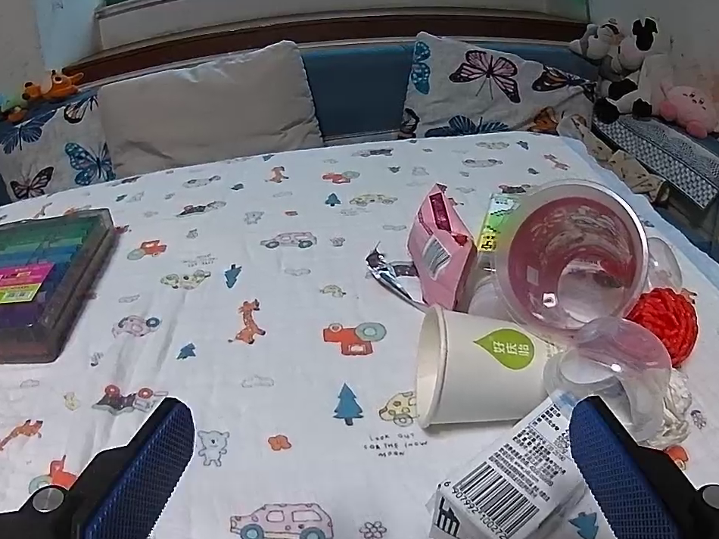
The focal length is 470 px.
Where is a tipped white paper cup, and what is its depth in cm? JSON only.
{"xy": [474, 377], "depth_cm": 22.7}
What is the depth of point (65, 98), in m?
1.158
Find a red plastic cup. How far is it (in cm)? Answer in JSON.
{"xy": [576, 259], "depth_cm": 26.5}
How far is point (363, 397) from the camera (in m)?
0.287
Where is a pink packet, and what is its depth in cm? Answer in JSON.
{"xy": [440, 247], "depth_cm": 32.5}
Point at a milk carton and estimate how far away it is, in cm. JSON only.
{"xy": [512, 494], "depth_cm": 16.2}
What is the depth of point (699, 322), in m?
0.322
